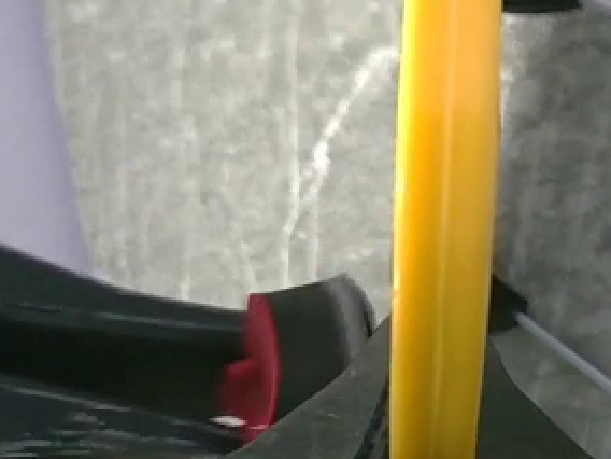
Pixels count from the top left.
The camera is separated from point column 226, row 382 by 14.2 cm.
The distance between the camera and point column 214, row 251 comes out to 61.8 cm.
A string stretched from point column 560, row 380 to point column 362, row 74 would measure 18.6 cm.
The camera sees point column 145, row 408 at a depth of 14.0 cm.
Seen from the camera, point column 328, row 315 lies at a depth of 13.7 cm.
From the lens, point column 560, row 380 is about 36.8 cm away.
Along the camera's viewing axis, point column 362, row 74 is 44.2 cm out.
